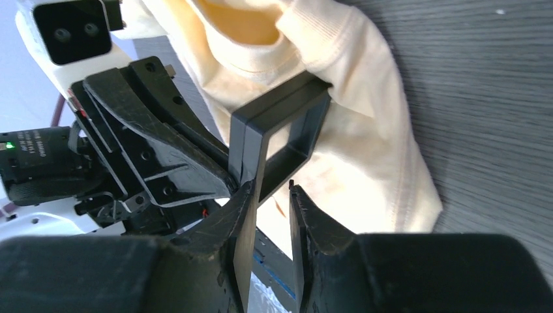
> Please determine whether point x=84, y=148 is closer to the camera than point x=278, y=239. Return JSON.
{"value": true}
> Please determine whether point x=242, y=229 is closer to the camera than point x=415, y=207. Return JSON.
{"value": true}
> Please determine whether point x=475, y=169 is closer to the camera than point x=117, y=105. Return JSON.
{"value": true}
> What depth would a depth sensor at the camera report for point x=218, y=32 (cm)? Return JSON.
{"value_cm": 14.3}
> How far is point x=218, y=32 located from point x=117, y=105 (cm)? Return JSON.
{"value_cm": 8.7}
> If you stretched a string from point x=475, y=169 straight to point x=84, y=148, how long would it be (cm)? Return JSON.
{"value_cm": 28.6}
